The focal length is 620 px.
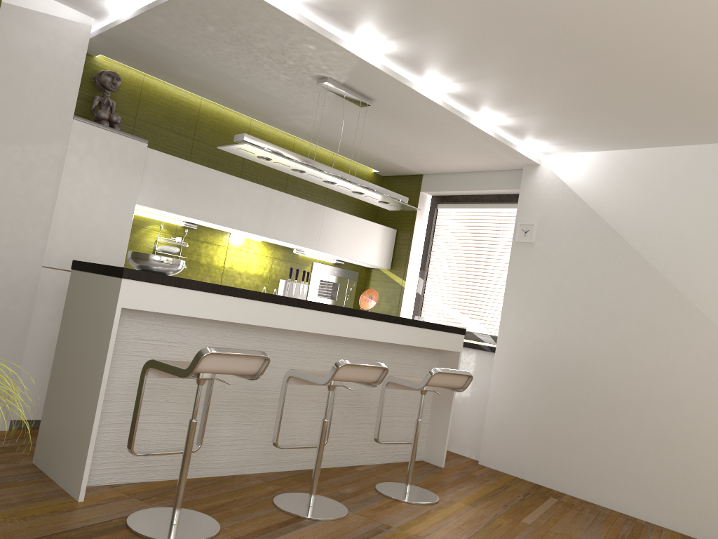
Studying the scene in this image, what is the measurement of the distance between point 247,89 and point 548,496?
3.84 m

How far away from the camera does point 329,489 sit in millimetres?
3866

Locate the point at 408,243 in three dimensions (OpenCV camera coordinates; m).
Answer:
(0.52, -0.28, 6.53)

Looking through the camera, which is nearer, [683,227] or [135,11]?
[135,11]

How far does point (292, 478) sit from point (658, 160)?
357cm

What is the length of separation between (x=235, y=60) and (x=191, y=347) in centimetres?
200

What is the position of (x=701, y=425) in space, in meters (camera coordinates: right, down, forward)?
(2.35, 1.07, 4.27)

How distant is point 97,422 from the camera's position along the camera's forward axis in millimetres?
2999

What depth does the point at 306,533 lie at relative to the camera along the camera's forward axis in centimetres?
305

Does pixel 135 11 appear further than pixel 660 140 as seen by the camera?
No

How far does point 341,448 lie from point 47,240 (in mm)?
2444

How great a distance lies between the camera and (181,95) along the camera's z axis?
516cm

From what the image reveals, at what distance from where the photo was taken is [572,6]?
3.04 m

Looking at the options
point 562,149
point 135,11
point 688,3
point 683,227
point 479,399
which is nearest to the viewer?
point 688,3

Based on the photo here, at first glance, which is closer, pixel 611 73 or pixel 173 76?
pixel 611 73

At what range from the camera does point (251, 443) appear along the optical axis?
12.8 feet

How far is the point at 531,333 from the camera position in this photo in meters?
5.27

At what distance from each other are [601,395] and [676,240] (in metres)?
1.29

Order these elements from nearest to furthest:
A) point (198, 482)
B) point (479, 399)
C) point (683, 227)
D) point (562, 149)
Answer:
point (198, 482)
point (683, 227)
point (562, 149)
point (479, 399)

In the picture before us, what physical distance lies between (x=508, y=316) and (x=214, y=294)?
116 inches

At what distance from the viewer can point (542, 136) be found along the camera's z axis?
4995 millimetres

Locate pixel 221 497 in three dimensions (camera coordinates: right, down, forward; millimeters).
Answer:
(-746, 1235, 3366)

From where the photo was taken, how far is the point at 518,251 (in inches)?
216
